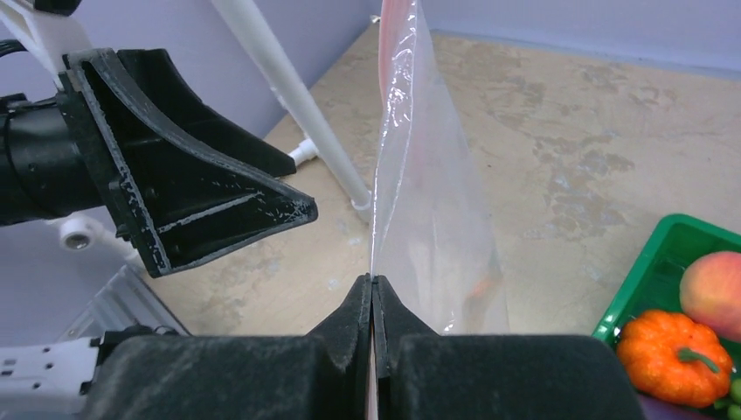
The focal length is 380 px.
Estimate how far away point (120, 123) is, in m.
0.161
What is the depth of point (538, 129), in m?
0.563
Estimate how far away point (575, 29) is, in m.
0.621
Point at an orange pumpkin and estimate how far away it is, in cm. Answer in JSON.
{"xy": [672, 354], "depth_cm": 32.7}
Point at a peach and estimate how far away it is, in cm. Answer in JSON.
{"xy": [711, 279], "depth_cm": 33.4}
